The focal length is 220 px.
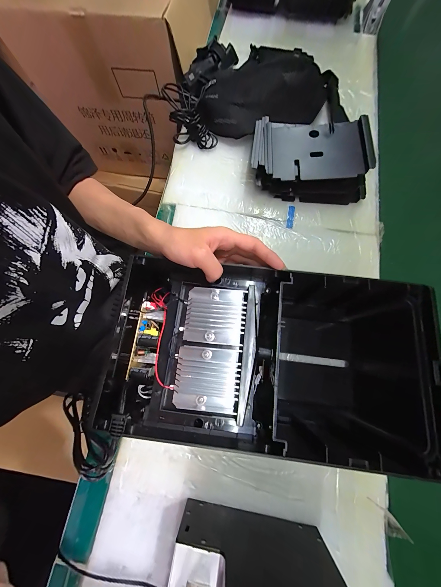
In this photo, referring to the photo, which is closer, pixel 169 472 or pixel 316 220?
pixel 169 472

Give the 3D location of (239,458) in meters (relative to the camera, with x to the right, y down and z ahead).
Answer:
(0.027, 0.244, 0.319)

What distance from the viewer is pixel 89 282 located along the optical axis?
1.011 feet

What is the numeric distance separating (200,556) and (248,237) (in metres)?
0.353

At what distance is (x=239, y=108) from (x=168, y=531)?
72.1 centimetres

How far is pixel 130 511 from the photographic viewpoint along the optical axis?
303 mm

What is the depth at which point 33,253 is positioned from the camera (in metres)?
0.220

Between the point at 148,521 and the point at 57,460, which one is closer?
the point at 148,521

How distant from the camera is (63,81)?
1.883 feet

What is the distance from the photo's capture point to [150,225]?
26.1cm

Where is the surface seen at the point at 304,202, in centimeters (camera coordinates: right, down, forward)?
(16.5, -18.0, 42.7)

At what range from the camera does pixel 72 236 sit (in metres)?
0.256

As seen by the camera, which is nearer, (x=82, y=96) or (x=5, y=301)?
(x=5, y=301)

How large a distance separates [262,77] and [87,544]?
2.794 feet

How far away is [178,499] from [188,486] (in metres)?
0.019

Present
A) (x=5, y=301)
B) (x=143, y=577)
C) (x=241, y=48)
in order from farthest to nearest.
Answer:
(x=241, y=48) > (x=143, y=577) > (x=5, y=301)

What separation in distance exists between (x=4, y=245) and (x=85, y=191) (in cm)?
15.8

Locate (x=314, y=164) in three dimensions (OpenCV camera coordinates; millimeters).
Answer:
(176, -242, 404)

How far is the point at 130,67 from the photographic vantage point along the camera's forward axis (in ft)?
1.699

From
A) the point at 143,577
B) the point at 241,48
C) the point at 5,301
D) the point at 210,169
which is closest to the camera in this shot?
the point at 5,301

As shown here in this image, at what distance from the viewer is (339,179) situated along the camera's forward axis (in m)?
0.381

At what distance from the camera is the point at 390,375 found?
0.317 m

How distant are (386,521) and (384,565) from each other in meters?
0.046
